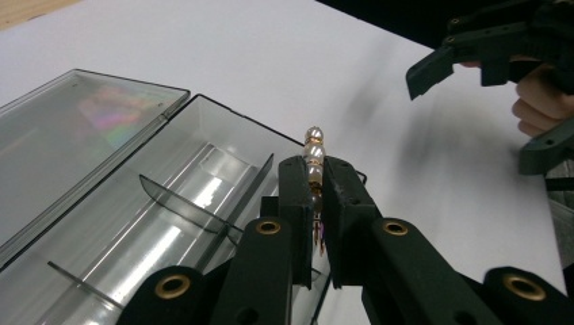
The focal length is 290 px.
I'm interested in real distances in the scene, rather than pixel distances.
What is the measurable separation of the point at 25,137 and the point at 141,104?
7.8 centimetres

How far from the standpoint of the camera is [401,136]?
0.279 metres

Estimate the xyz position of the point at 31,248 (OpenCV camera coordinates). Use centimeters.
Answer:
(-13.8, 4.6, 15.7)

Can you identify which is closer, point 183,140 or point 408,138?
point 183,140

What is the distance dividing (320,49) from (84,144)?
25.5 cm

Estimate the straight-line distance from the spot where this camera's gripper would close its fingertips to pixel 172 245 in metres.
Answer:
0.108

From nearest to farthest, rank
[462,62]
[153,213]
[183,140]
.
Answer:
1. [153,213]
2. [183,140]
3. [462,62]

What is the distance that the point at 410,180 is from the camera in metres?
0.248

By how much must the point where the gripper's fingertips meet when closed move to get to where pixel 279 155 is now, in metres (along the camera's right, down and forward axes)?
(-0.015, -0.013, 0.087)

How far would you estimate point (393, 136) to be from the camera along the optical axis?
0.277 metres

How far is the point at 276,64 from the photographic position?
1.007 ft

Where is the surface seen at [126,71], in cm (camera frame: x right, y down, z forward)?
(-14.2, -8.1, 25.9)

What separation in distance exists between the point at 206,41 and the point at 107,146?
0.158 meters

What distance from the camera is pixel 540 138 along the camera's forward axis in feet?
0.475

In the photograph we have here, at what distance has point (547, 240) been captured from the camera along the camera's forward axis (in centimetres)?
24.0

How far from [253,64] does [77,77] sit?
154 mm

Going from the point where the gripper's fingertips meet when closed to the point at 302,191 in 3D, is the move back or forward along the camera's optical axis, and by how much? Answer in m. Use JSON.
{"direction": "back", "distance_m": 0.031}

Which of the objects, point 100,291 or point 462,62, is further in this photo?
point 462,62

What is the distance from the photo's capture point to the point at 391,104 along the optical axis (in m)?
0.305

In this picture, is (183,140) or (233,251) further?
(183,140)

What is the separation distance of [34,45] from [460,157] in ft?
1.307

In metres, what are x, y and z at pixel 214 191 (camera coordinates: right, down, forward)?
(-0.050, 0.020, 0.203)

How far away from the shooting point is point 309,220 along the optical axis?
3.01 inches

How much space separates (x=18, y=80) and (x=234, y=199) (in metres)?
0.198

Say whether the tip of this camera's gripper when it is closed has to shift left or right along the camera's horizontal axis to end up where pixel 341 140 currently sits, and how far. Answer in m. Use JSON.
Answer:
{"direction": "right", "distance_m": 0.039}

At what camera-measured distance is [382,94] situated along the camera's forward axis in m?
0.312

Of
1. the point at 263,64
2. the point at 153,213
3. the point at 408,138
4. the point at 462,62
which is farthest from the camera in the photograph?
the point at 263,64
